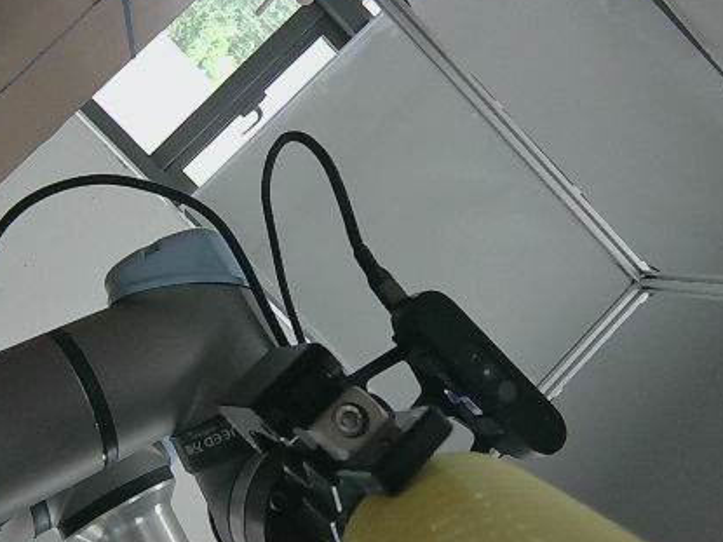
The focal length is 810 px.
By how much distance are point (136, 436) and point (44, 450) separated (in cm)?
5.2

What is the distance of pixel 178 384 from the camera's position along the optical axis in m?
0.425

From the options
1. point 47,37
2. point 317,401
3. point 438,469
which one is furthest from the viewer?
point 47,37

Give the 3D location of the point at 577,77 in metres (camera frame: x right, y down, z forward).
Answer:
(0.757, -0.683, 2.924)

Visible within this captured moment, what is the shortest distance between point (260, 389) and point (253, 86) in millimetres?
2609

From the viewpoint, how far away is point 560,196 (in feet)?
4.871

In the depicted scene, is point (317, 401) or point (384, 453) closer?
point (384, 453)

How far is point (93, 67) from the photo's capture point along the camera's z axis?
3.707 ft

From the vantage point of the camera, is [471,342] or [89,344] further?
[89,344]

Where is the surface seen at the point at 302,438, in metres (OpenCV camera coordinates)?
(-0.017, 0.049, 0.236)

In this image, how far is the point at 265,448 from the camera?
10.50 inches

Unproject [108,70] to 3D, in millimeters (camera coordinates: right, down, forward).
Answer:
(-393, -313, 1229)

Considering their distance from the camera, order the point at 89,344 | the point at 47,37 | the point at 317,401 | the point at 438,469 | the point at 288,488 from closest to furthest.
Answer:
1. the point at 438,469
2. the point at 317,401
3. the point at 288,488
4. the point at 89,344
5. the point at 47,37

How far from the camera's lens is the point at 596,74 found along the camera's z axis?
2938mm

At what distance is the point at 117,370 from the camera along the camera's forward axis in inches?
16.06

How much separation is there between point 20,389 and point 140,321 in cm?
7.4

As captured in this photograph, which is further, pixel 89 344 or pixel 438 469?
pixel 89 344

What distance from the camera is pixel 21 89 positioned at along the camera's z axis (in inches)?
37.13

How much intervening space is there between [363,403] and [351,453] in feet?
0.056

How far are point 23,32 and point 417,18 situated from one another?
2.540 ft

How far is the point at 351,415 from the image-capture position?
0.219 meters

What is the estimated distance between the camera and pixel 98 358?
1.333 ft

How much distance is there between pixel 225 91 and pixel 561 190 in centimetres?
157.3
